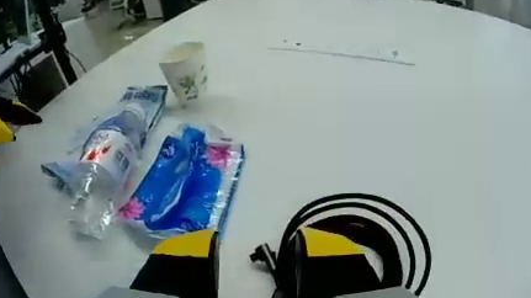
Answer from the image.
Query: ok so the paper cup and the bottle, which one is further away from the camera in this shot
Result: The paper cup
Query: Find the true width of the paper cup.
Result: 6.0 cm
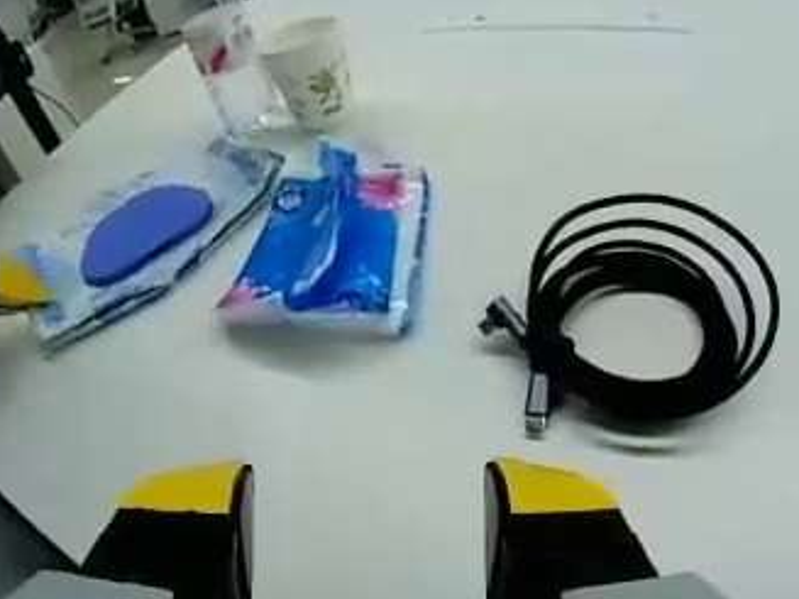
Query: ok so the paper cup and the small blue tissue pack near <333, 262>, which one is further away from the camera in this shot
Result: The paper cup
